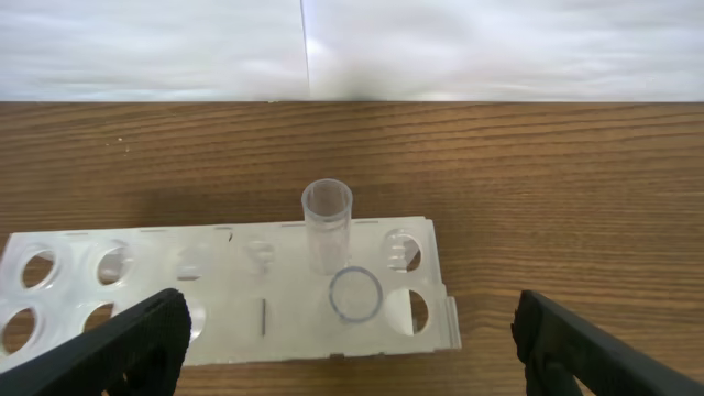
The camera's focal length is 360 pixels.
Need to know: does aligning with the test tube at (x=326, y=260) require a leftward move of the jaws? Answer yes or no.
yes
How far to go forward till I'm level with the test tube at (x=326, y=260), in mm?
48 mm
